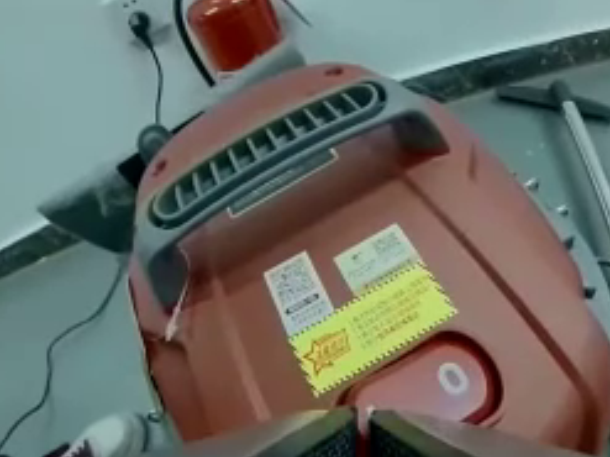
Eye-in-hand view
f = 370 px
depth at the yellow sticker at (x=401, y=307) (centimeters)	13.9
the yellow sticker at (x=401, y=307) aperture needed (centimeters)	2.5
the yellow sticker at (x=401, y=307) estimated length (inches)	2.4
